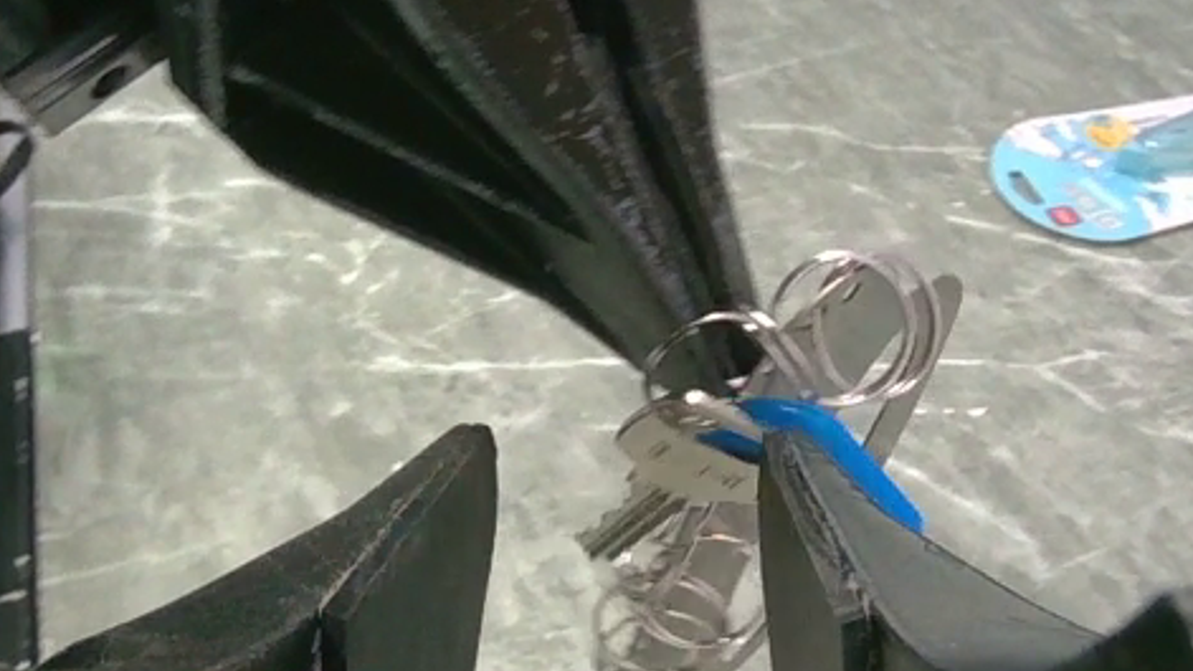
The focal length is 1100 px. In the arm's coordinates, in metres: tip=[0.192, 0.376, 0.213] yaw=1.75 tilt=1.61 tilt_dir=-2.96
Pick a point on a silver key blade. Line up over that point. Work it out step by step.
Silver key blade: at (672, 451)
Going straight down, the gripper lands at: (629, 652)
Error right in the image ~ 0.007 m
Error up in the image ~ 0.008 m
Image right, in the arm's axes = (cos(yaw), sin(yaw)) = (cos(1.75), sin(1.75)) = (-0.178, 0.984)
Image up, in the arm's axes = (-sin(yaw), cos(yaw)) = (-0.984, -0.178)
Move = error right * image right + error up * image up = 0.007 * (-0.178, 0.984) + 0.008 * (-0.984, -0.178) = (-0.009, 0.005) m
Target = tip + move = (0.192, 0.376) + (-0.009, 0.005) = (0.183, 0.381) m
Distance to move = sqrt((-0.009)**2 + 0.005**2) = 0.010 m
Already lined up (within 0.02 m)? 0.010 < 0.02, so yes
